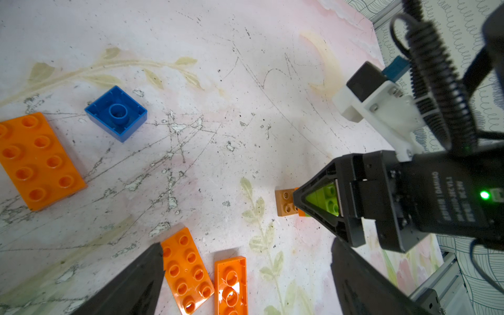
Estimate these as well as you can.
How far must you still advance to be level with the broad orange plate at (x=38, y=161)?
Roughly 4.9 centimetres
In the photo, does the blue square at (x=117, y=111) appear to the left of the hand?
Yes
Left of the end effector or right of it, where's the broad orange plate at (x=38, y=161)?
Left
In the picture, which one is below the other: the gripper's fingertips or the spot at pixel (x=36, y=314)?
The spot at pixel (x=36, y=314)
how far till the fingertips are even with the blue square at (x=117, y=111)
Roughly 9.1 centimetres
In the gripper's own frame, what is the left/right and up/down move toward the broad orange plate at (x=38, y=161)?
Left by 15.2 centimetres / up by 2.6 centimetres
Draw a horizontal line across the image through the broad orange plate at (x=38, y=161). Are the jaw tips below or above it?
Below
